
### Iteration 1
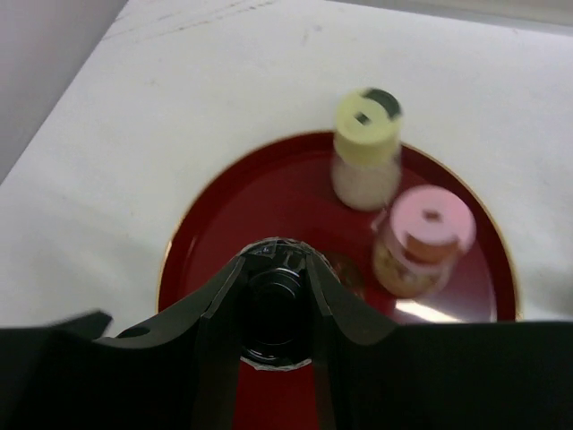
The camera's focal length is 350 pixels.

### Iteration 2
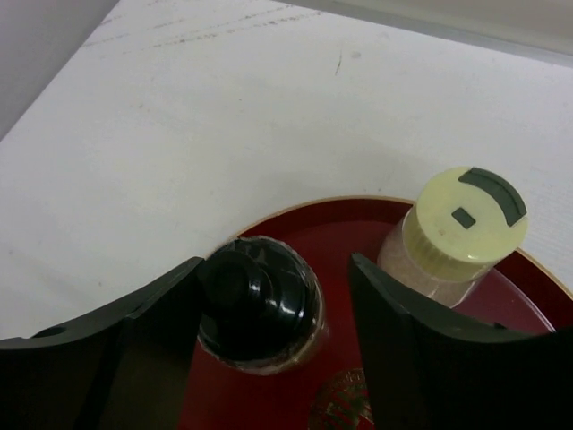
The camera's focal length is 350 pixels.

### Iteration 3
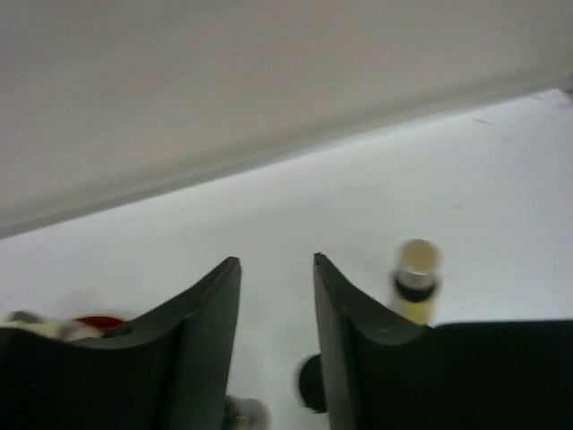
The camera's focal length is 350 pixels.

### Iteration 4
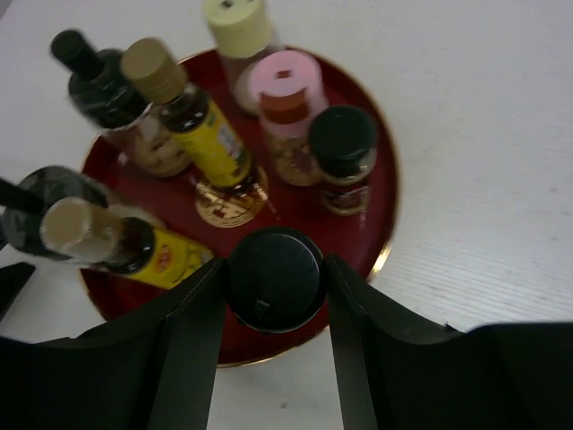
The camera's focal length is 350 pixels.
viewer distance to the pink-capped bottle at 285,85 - 22 centimeters
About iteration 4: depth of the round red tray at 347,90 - 33 centimeters
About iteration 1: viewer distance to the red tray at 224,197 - 36 centimeters
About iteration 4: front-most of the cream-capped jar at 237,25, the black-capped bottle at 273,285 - The black-capped bottle
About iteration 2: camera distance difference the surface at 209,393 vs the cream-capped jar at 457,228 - 9 centimeters
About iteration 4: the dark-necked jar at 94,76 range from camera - 24 centimeters
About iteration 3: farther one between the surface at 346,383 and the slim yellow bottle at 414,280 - The slim yellow bottle at 414,280
